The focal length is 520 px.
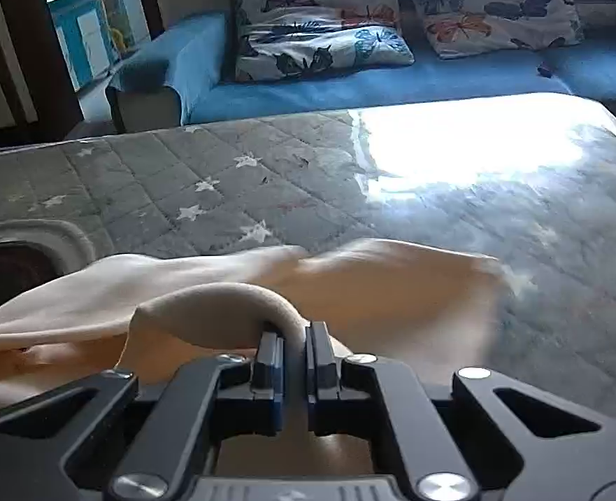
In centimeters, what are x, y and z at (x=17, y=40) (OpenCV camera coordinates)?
(-147.7, -104.5, 218.2)

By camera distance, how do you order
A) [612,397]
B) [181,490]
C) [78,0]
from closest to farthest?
[181,490]
[612,397]
[78,0]

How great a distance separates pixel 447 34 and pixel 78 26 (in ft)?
8.006

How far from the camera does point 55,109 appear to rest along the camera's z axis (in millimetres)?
2483

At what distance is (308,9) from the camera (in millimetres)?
1699

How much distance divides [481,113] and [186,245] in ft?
1.007

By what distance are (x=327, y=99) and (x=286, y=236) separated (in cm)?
111.3

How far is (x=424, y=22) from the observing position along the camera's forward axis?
66.08 inches

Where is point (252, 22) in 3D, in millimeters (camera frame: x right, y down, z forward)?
(-198, -824, 1750)

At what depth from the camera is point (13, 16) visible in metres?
2.100

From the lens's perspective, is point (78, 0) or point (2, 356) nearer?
point (2, 356)

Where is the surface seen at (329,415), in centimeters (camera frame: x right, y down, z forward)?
(0.4, 3.3, 9.8)

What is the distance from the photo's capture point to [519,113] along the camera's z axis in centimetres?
46.5

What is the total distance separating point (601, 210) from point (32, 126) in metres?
2.782

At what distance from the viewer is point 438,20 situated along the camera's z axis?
64.90 inches

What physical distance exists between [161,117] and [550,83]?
1.123m

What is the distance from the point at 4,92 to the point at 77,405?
2.783 m

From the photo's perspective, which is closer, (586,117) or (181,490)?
(181,490)

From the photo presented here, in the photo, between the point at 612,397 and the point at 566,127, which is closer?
the point at 612,397

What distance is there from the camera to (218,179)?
0.452 m

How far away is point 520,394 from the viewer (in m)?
0.083

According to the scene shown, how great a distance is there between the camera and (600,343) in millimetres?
243

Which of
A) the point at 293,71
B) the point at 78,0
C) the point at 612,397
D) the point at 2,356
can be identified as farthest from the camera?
the point at 78,0
